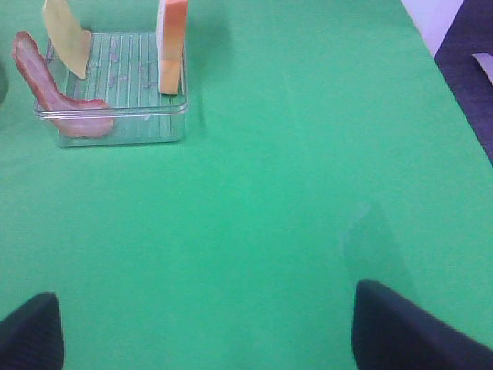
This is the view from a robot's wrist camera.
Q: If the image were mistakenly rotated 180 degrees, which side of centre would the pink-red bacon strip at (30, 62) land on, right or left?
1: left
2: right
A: 2
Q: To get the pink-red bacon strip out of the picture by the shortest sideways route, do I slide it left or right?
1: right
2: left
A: 2
